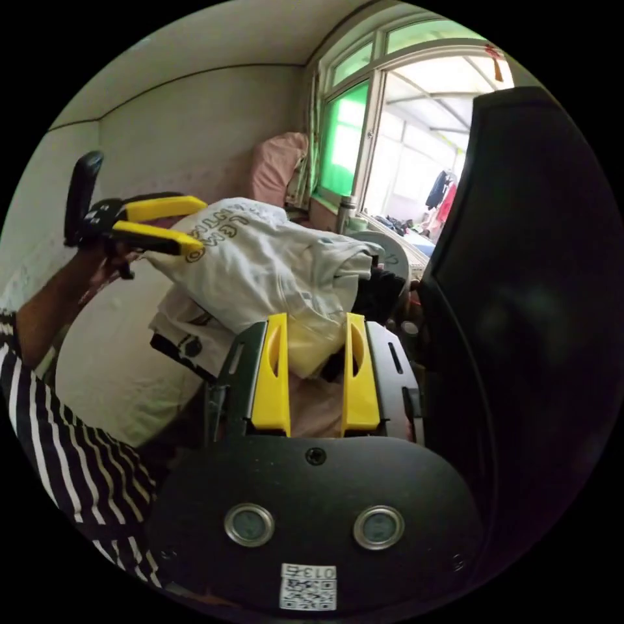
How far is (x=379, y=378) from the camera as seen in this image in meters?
0.075

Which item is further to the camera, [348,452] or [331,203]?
[331,203]

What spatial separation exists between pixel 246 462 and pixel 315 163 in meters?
2.542

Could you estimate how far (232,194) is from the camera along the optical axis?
7.239 feet

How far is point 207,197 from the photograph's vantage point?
2139 millimetres

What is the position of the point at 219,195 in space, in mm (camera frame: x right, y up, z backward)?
(-1437, 1841, -2173)

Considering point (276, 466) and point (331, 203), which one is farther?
point (331, 203)

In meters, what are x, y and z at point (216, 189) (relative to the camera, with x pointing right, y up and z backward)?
(-1.466, 1.915, -2.108)

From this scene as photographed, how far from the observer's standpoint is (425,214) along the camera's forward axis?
242.6cm

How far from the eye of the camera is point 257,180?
1.665 m

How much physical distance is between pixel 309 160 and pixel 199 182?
1.690 metres

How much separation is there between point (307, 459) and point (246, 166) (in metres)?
3.120

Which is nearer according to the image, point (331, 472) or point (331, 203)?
point (331, 472)

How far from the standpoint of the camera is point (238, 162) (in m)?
1.932

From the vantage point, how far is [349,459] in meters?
0.043

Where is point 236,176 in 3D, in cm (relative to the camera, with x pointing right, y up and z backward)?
(-115.0, 206.8, -206.4)

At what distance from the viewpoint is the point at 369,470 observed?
0.040 m

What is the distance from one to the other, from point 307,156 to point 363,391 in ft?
8.353

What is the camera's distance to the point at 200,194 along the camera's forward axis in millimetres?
2075

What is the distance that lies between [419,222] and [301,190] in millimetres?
2069

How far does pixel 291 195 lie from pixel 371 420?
7.954 ft
